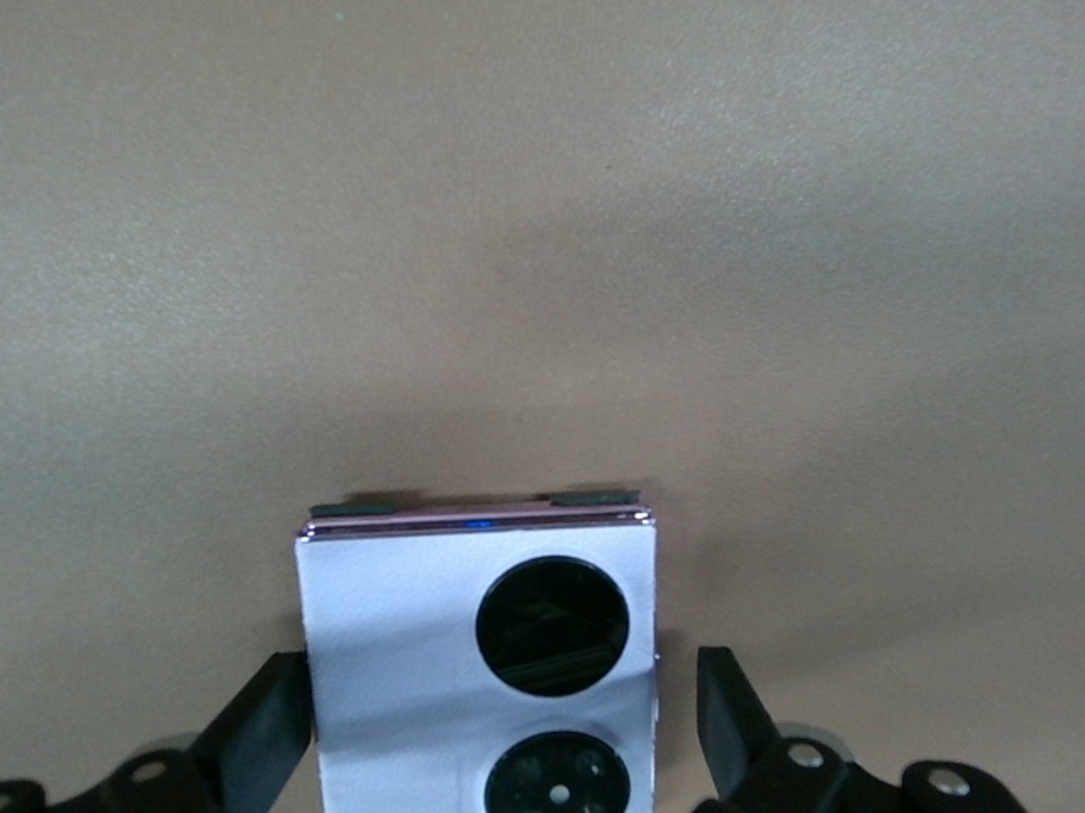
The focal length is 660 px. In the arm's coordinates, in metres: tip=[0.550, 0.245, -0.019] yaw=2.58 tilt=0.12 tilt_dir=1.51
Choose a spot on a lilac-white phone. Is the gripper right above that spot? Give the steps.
Lilac-white phone: pixel (399, 652)
Spot straight below the gripper: (506, 662)
Error right in the picture ≈ -0.022 m
Error up in the picture ≈ 0.018 m
Picture right, in the arm's axes = (cos(yaw), sin(yaw)) = (cos(2.58), sin(2.58)) = (-0.846, 0.533)
Picture up, in the arm's axes = (-sin(yaw), cos(yaw)) = (-0.533, -0.846)
Move = error right * picture right + error up * picture up = -0.022 * (-0.846, 0.533) + 0.018 * (-0.533, -0.846) = (0.009, -0.027) m
Goal = tip + move = (0.550, 0.245) + (0.009, -0.027) = (0.559, 0.218) m
Length of the move = sqrt(0.009^2 + (-0.027)^2) = 0.028 m
Lined up (within 0.02 m)? 0.028 >= 0.02, so no
